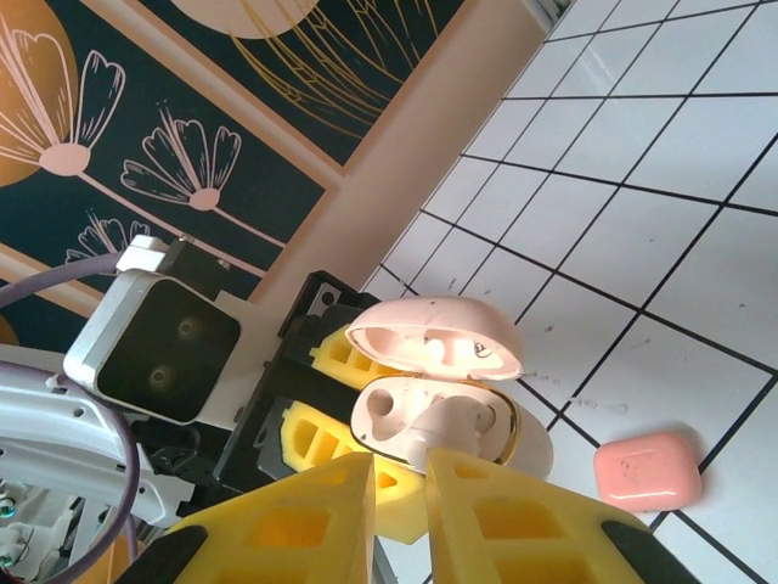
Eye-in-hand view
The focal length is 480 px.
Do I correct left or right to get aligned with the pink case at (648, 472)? right
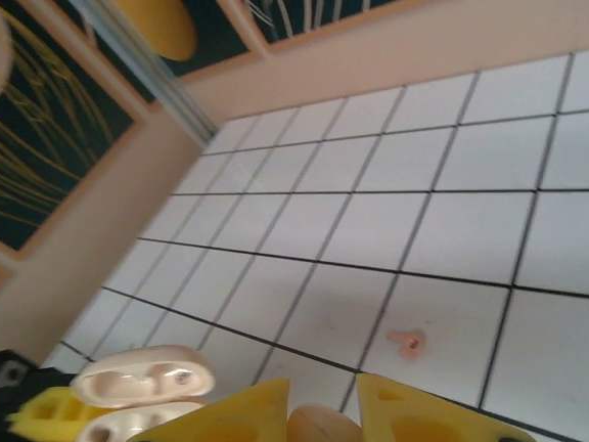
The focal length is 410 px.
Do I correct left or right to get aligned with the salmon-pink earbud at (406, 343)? right
